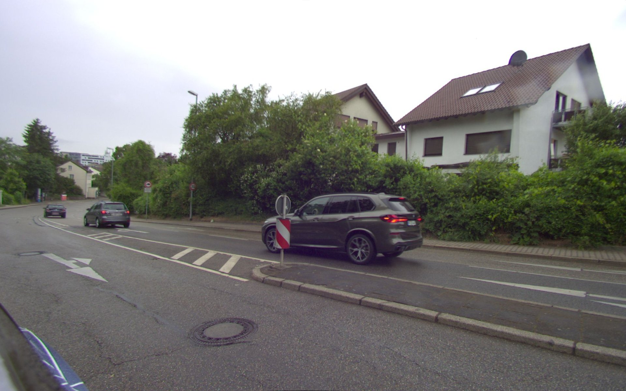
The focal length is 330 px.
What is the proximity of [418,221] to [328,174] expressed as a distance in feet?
32.4

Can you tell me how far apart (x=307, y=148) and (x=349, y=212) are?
759 cm

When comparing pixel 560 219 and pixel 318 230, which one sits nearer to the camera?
pixel 318 230

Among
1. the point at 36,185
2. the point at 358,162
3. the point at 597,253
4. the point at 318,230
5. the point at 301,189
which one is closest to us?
the point at 318,230

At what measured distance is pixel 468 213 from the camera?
1251 centimetres

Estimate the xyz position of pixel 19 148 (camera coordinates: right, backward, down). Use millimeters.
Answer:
(-68724, -77446, -10593)

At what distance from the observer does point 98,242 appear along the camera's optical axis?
1235cm

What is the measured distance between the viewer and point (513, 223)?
11825mm

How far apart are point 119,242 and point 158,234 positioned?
4053mm

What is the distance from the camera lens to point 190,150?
2319 cm

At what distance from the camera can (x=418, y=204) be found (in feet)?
23.6

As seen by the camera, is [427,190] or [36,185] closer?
[427,190]

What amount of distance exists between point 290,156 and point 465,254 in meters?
11.4

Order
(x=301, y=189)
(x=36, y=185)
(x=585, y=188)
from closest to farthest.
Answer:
(x=585, y=188), (x=301, y=189), (x=36, y=185)

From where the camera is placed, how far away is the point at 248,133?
72.2ft

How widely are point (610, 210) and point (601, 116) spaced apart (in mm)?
5196

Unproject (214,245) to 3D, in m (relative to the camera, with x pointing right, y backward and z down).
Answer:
(-3.37, -11.73, 1.79)

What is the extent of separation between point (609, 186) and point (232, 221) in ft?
64.3

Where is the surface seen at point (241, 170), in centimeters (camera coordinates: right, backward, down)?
(-454, -2204, -156)

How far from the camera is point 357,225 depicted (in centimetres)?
796

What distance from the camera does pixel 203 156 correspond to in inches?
893

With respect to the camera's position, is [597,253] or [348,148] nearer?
[597,253]

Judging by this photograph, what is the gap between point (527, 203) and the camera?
1158cm
